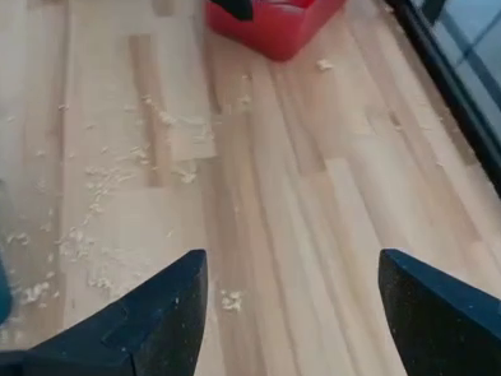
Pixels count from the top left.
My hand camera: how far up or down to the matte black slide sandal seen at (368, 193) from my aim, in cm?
matte black slide sandal not visible

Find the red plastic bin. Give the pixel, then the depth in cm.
(282, 19), 41.9 cm

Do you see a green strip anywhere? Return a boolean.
false

